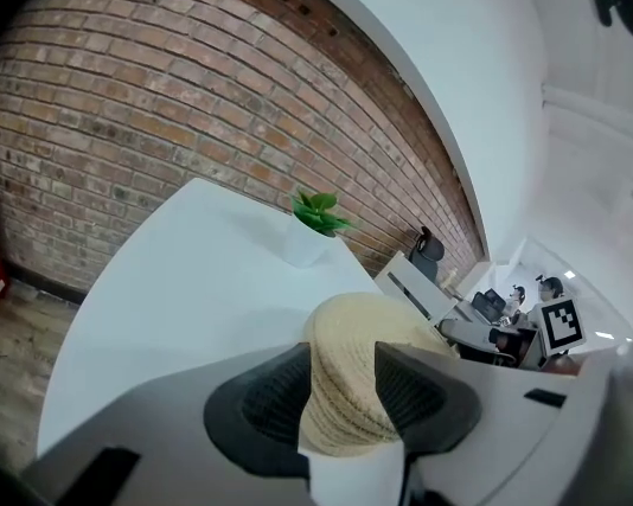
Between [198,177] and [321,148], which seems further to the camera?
[321,148]

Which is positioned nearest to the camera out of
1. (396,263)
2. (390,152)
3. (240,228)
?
(240,228)

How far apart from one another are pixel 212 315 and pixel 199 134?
1.799 feet

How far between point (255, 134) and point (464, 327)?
69.8 cm

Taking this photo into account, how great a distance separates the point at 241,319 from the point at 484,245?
2.416m

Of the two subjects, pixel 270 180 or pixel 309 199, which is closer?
pixel 309 199

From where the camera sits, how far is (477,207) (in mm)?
980

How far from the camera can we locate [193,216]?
13.61 inches

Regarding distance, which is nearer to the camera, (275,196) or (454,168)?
(275,196)

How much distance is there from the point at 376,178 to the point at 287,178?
39.5 cm

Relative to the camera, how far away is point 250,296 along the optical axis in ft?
0.868

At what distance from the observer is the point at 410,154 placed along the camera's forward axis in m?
0.717

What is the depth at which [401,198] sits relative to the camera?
856 millimetres

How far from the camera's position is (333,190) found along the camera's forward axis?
71.2cm

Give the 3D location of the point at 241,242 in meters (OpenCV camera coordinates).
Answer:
(-0.158, -0.022, 0.368)

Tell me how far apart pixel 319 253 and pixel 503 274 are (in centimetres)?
383.3

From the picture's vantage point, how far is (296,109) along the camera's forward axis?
497 millimetres

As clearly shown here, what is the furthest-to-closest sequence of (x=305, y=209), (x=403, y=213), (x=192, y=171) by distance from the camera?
(x=403, y=213) > (x=192, y=171) > (x=305, y=209)

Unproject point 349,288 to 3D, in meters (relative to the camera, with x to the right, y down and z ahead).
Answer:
(0.083, 0.092, 0.449)

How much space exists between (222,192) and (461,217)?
1.611 metres

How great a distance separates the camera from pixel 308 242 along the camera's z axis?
0.359 metres

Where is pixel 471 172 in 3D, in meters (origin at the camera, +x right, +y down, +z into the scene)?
(0.838, -0.456, 0.722)

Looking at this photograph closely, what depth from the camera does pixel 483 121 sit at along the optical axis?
0.542m
